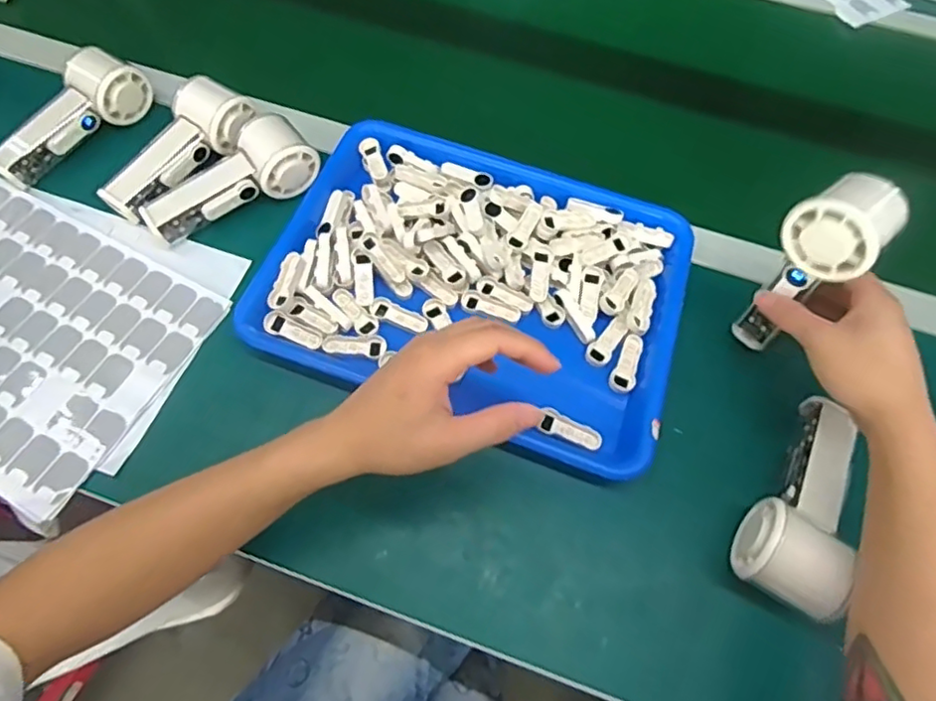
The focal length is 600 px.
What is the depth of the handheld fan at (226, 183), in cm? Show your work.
Endpoints: (166, 242), (300, 134)
Physical size ≈ 15.5 cm
Size in the image = √((300 - 166)² + (242 - 134)²) = 172 px
Distance = focal length · physical size / size in the image = 600 · 15.5 / 172 = 54.1 cm
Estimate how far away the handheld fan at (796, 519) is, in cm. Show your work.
Endpoints: (849, 414), (759, 589)
Physical size ≈ 13.9 cm
Size in the image = √((849 - 759)² + (589 - 414)²) = 197 px
Distance = focal length · physical size / size in the image = 600 · 13.9 / 197 = 42.3 cm
